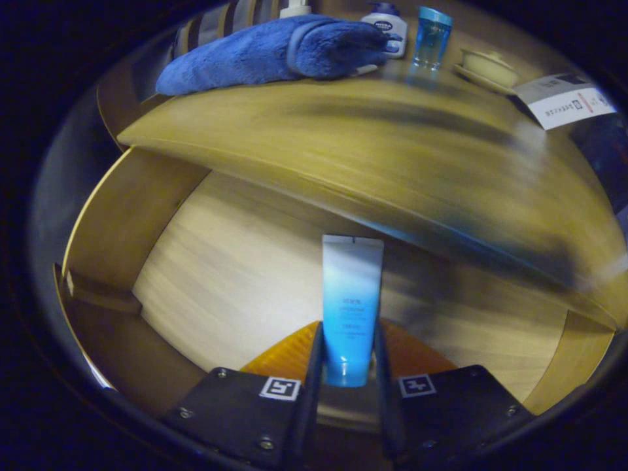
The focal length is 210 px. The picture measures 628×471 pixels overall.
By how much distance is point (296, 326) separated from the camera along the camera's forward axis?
5.56 inches

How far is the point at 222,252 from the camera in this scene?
17.5 centimetres

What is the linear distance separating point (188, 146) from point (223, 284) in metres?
0.127

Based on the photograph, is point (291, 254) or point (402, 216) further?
point (291, 254)

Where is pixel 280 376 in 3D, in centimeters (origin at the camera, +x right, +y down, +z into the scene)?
(-1.8, 6.8, 7.2)

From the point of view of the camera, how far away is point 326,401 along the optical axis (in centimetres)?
11.2

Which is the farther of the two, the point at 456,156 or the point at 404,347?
the point at 404,347

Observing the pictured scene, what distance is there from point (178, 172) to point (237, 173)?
0.558 feet

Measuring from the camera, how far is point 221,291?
160 millimetres

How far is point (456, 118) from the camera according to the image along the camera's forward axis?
71mm

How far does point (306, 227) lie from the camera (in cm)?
17.3

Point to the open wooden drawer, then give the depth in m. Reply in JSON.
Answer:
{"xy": [233, 275], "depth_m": 0.164}

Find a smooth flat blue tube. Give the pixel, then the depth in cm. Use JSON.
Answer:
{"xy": [351, 294], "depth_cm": 11.2}

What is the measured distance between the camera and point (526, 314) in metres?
0.104

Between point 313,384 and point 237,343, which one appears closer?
point 313,384

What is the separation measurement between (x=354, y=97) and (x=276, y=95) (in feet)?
0.131

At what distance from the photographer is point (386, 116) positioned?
0.069 m

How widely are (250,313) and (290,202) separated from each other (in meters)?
0.111

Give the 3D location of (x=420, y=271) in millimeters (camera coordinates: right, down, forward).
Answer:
(78, 31, 143)
